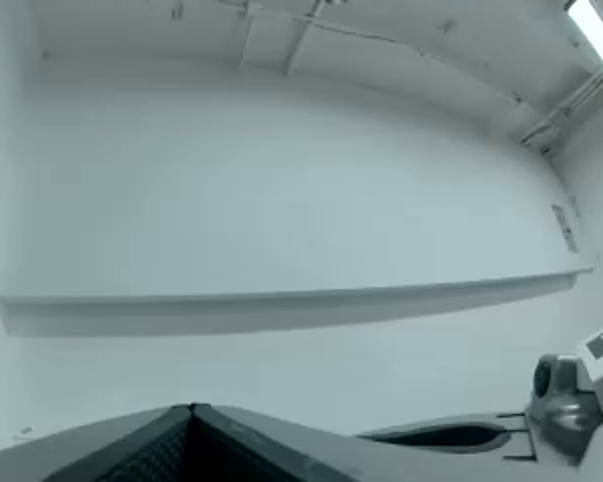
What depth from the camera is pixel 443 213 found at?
6.761 feet

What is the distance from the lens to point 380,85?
2397mm

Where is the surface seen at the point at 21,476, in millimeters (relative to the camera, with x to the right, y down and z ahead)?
(-57, 55, 36)

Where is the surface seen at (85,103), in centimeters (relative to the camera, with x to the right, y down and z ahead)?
(-108.9, -78.5, 127.2)

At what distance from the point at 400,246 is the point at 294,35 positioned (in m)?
1.434

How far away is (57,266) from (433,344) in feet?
6.506

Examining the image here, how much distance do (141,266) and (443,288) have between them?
1.714 metres

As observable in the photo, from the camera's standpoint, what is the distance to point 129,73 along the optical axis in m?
1.489

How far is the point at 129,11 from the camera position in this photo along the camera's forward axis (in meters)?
1.324

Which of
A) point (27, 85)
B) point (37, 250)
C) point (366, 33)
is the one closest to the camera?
point (37, 250)

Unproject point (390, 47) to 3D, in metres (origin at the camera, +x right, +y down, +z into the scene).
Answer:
(0.704, -1.339, 2.073)

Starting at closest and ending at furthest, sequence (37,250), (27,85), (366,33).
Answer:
(37,250) → (27,85) → (366,33)

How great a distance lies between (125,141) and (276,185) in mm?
788

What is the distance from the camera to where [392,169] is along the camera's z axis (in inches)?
79.53

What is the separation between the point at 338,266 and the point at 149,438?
1.449 m

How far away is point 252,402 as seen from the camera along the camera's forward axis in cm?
120.3

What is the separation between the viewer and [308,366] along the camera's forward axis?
1387 mm

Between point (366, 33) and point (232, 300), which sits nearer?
point (232, 300)

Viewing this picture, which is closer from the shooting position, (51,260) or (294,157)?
(51,260)

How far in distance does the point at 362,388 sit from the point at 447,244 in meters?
1.019

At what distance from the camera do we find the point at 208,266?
1204mm

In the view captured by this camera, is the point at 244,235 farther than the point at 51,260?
Yes

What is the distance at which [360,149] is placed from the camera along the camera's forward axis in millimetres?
1972
